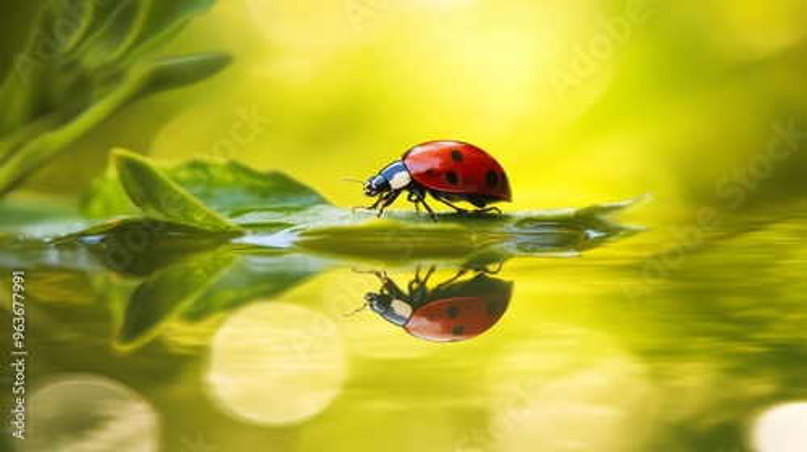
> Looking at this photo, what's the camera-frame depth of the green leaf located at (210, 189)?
6.5 centimetres
